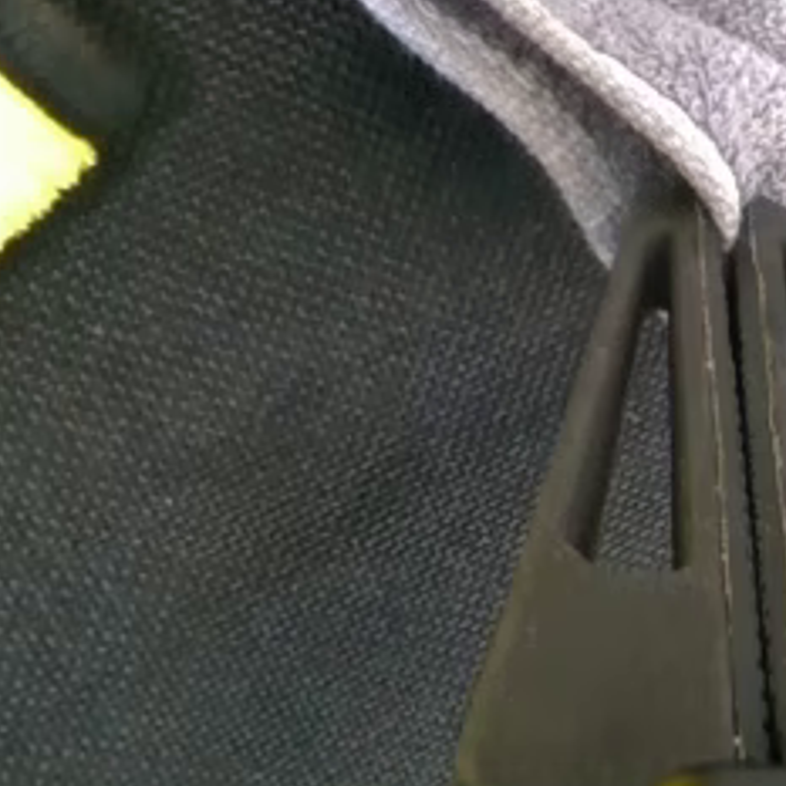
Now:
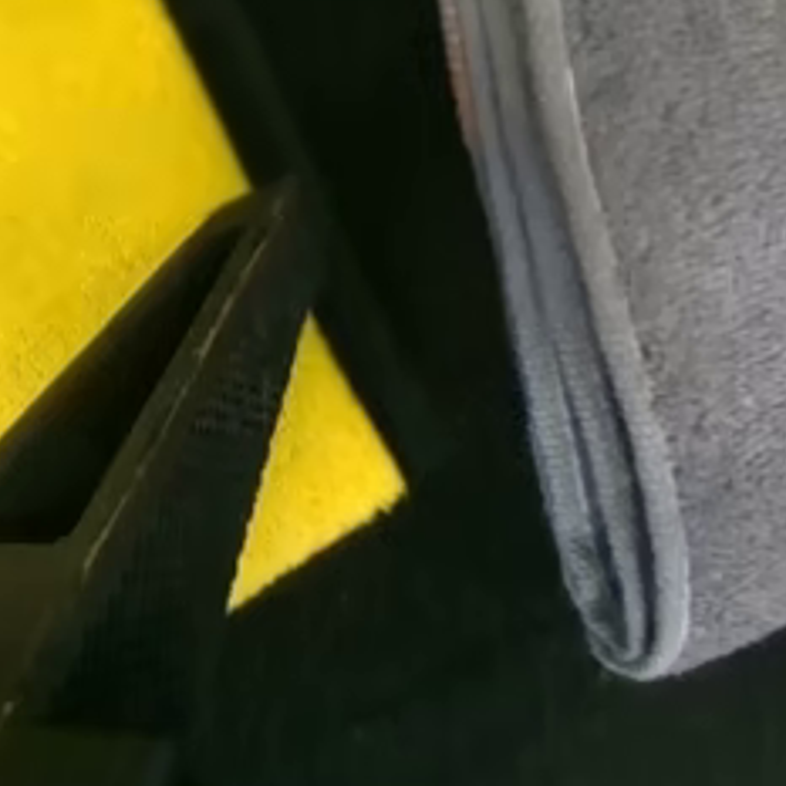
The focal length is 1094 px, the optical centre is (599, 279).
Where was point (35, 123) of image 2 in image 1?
out of view
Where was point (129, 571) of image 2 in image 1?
on the gripper
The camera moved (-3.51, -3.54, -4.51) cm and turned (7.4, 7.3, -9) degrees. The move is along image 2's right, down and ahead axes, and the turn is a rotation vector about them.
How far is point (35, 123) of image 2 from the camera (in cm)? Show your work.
Same point in image 1: out of view, so can't triangulate
Estimated depth ~ 12.4 cm
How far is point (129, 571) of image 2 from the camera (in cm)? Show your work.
Same point in image 1: it moves with the camera, so can't triangulate
Estimated depth ~ 7.7 cm
